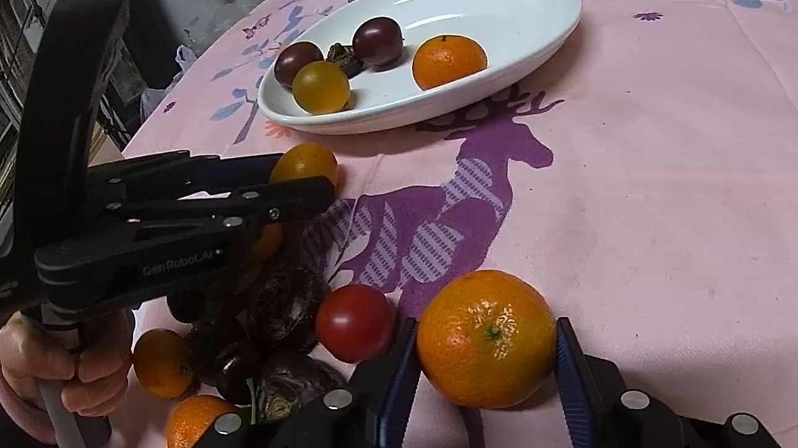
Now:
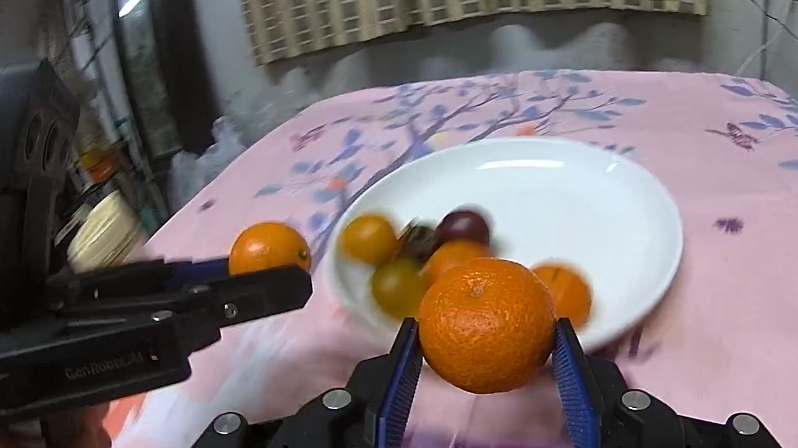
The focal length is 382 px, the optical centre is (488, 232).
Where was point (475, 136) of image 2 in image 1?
out of view
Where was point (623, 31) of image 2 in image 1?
out of view
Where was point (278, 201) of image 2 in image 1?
[230, 79]
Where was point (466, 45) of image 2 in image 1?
out of view
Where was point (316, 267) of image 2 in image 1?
[257, 110]
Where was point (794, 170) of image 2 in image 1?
out of view
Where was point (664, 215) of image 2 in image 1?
[568, 1]
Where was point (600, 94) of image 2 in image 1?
out of view
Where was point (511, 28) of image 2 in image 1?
out of view
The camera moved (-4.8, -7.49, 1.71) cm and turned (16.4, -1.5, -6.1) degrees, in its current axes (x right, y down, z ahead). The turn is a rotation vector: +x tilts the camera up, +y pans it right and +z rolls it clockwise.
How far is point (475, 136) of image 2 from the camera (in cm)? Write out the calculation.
Match in image 1: out of view, so can't triangulate
Depth: about 44.8 cm
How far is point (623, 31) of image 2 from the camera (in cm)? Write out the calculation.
Match in image 1: out of view, so can't triangulate
Depth: about 89.7 cm
